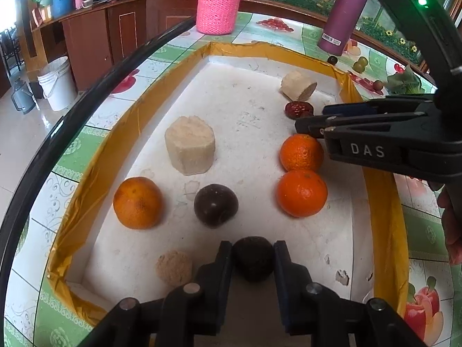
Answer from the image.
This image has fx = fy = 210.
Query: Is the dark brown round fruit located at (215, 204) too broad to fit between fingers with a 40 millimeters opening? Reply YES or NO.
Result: NO
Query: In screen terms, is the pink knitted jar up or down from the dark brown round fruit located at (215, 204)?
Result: up
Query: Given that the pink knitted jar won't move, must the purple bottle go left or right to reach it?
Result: left
